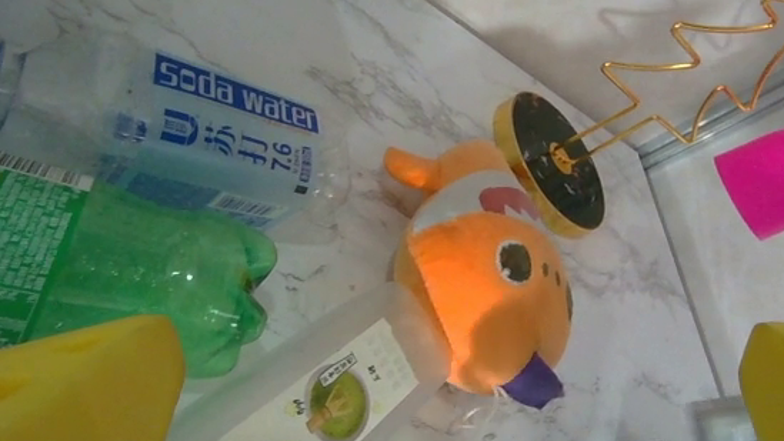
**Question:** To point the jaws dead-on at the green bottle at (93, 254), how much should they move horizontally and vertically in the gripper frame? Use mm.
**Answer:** left by 114 / down by 33

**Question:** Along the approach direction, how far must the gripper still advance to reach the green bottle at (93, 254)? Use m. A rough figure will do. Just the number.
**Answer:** 0.07

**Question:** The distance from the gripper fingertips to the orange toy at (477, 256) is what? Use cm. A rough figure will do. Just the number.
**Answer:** 18

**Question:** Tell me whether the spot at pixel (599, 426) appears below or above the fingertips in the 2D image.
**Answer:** below

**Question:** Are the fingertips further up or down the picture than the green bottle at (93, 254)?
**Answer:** down

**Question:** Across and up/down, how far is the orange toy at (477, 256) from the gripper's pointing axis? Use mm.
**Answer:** right by 7 / down by 98

